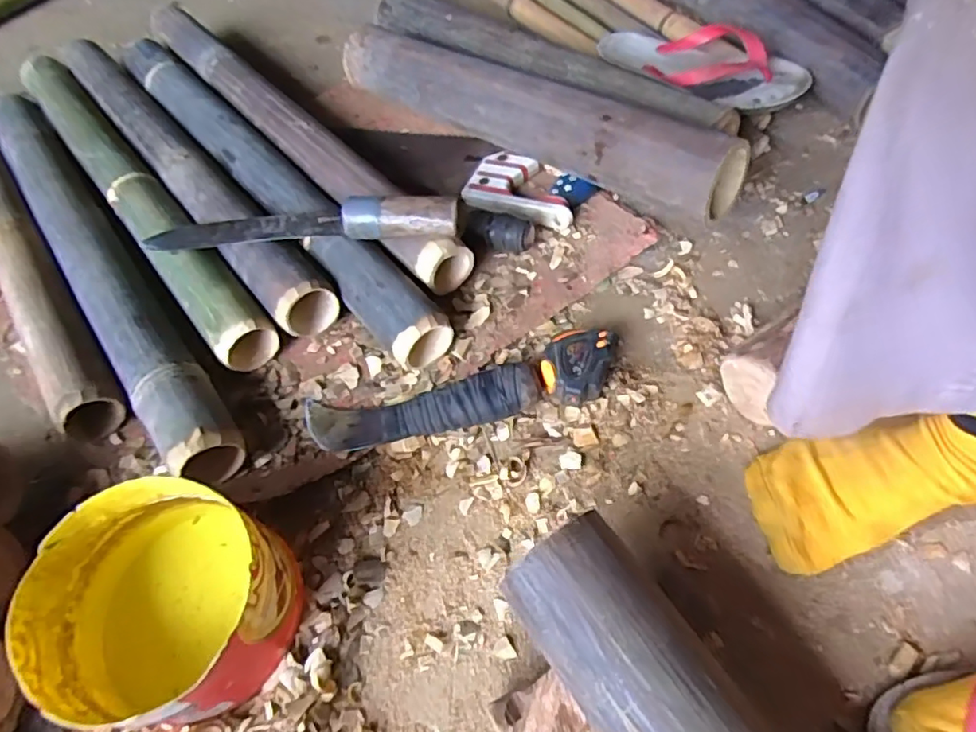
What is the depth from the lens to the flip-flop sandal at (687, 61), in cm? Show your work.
Edges: (615, 32), (796, 100)
Physical size across the view ≈ 22.1 cm
Size in the image = √((796 - 615)² + (100 - 32)²) = 193 px
Focal length ≈ 600 px
Depth = focal length × physical size / size in the image = 600 × 22.1 / 193 = 68.7 cm
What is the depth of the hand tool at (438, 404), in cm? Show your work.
Edges: (307, 430), (539, 387)
Physical size across the view ≈ 20.5 cm
Size in the image = √((539 - 307)² + (430 - 387)²) = 236 px
Depth = focal length × physical size / size in the image = 600 × 20.5 / 236 = 52.1 cm
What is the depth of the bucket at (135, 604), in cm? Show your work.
Edges: (9, 604), (305, 604)
Physical size across the view ≈ 20.7 cm
Size in the image = 305 - 9 = 296 px
Depth = focal length × physical size / size in the image = 600 × 20.7 / 296 = 42.0 cm
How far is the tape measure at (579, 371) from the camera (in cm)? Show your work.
Edges: (539, 367), (612, 366)
Physical size across the view ≈ 6.5 cm
Size in the image = √((612 - 539)² + (367 - 366)²) = 73 px
Depth = focal length × physical size / size in the image = 600 × 6.5 / 73 = 53.4 cm
